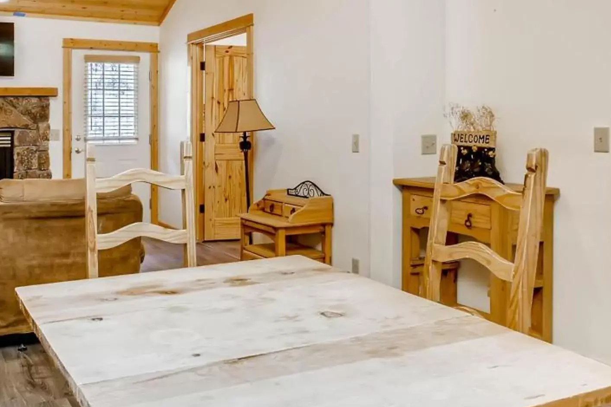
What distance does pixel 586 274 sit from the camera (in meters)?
3.24

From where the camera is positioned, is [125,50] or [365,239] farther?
[125,50]

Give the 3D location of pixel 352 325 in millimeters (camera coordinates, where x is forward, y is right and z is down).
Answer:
(1534, 98, 270)

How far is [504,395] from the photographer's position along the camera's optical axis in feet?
3.89

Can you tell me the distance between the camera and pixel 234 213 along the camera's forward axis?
649cm

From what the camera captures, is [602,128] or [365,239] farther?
[365,239]

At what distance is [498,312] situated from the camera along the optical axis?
2.84 meters

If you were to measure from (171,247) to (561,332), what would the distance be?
358 centimetres

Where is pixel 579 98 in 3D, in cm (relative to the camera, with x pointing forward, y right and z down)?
(316, 126, -50)

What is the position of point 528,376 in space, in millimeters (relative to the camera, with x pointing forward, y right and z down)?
(1275, 395, 307)

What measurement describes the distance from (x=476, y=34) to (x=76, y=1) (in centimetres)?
456

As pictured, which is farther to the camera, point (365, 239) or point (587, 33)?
point (365, 239)

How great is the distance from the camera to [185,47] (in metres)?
6.37

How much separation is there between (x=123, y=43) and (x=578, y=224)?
5.36 meters

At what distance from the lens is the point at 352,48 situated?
4.05 m

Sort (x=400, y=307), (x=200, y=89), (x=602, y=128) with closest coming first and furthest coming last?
(x=400, y=307)
(x=602, y=128)
(x=200, y=89)

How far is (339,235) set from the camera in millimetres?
4299

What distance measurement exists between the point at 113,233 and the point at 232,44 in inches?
189

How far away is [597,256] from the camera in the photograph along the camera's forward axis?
3178 millimetres

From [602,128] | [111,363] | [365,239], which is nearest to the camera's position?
[111,363]

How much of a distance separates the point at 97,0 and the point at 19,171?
202cm

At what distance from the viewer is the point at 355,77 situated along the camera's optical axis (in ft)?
13.3

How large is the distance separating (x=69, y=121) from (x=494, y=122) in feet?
16.0
